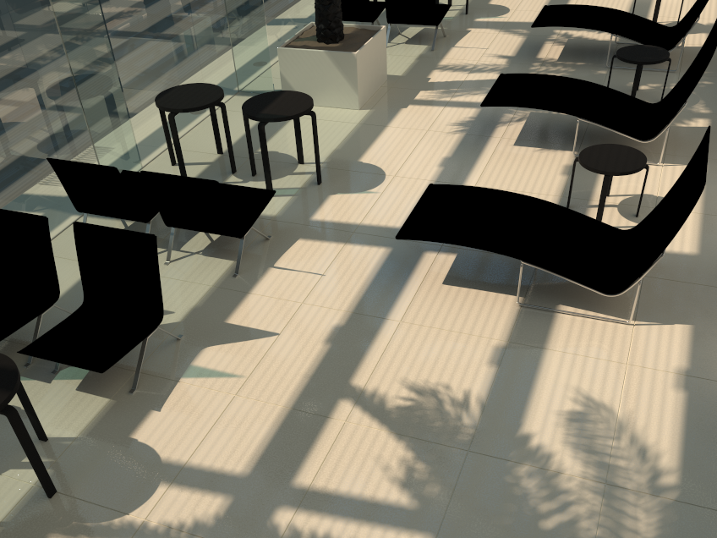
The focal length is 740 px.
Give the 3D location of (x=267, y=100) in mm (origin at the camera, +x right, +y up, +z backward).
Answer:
(-874, 1588, -7379)

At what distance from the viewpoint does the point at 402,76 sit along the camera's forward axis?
9954 mm

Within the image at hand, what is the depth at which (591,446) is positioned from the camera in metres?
4.46

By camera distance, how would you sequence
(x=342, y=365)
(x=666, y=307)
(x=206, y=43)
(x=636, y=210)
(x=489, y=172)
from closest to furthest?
1. (x=342, y=365)
2. (x=666, y=307)
3. (x=636, y=210)
4. (x=489, y=172)
5. (x=206, y=43)

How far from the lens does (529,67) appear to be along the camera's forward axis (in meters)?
9.97

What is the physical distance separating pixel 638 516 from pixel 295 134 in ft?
17.0

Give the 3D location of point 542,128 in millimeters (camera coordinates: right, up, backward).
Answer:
(1993, 1497, -8404)

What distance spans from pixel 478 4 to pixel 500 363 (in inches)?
342

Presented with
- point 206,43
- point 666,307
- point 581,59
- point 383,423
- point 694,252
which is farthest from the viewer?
point 581,59

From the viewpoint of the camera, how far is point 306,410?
4.84 metres

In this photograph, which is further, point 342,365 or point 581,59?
point 581,59

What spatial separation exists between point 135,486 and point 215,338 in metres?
1.48

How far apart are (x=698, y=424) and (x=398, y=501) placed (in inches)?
77.9

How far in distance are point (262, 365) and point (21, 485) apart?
1.78 m

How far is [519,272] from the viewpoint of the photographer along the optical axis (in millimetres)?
6088

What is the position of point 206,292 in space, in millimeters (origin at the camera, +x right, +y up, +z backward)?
(-1249, -194, -6081)

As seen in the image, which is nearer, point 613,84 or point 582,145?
point 582,145

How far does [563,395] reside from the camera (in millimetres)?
4853

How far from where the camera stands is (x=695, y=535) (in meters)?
3.88

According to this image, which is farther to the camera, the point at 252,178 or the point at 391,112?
the point at 391,112

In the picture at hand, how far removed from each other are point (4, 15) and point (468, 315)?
4.39 meters

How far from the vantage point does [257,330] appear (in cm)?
561

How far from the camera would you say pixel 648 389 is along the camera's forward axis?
4865mm
